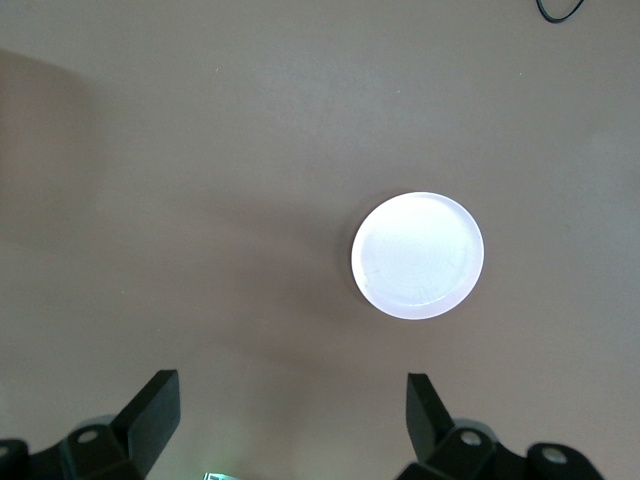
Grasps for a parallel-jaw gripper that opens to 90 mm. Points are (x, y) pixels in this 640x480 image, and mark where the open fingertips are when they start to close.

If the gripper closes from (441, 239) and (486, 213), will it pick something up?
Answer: Yes

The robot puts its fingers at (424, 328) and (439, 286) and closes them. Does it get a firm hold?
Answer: No

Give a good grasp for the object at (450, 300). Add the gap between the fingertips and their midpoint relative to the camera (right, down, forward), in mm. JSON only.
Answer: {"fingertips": [[404, 329], [417, 286]], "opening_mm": 71, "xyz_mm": [133, 100, 578]}

